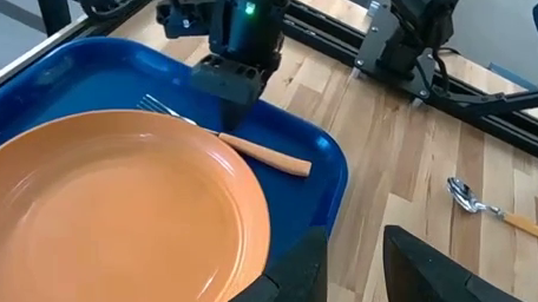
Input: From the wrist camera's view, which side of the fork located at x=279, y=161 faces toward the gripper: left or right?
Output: right
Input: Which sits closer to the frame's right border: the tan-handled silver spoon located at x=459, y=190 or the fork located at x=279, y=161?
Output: the tan-handled silver spoon
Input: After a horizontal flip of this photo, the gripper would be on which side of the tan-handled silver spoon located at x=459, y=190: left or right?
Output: right
